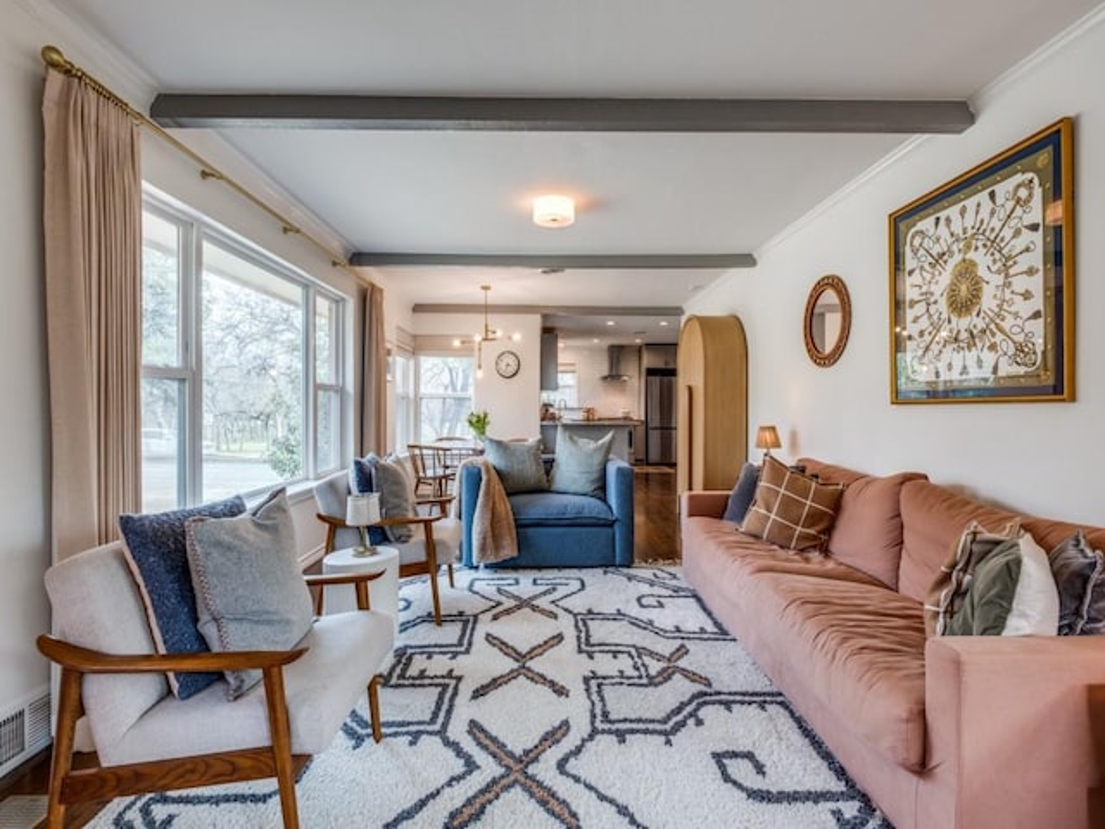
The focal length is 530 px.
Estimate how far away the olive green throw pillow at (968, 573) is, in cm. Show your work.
Endpoints: (982, 525), (954, 636)
Actual span ≈ 35.7 cm
Apparent span = √((982 − 954)² + (636 − 525)²) = 114 px
Distance = focal length × actual span ÷ apparent span = 530 × 35.7 ÷ 114 = 166.0 cm
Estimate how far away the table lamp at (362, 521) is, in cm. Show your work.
Endpoints: (361, 493), (365, 556)
Actual span ≈ 29.0 cm
Apparent span = √((365 − 361)² + (556 − 493)²) = 63 px
Distance = focal length × actual span ÷ apparent span = 530 × 29.0 ÷ 63 = 244.0 cm
